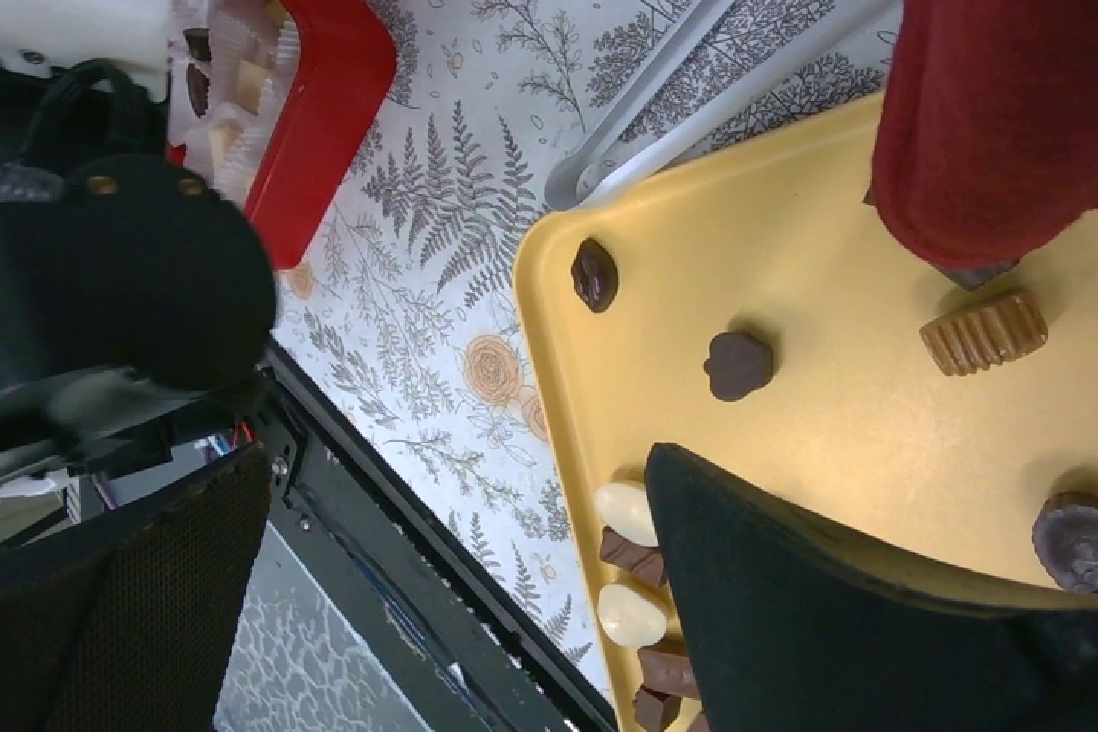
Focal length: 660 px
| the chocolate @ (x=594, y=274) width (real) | 0.9 in. |
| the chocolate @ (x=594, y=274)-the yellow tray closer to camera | The yellow tray. |
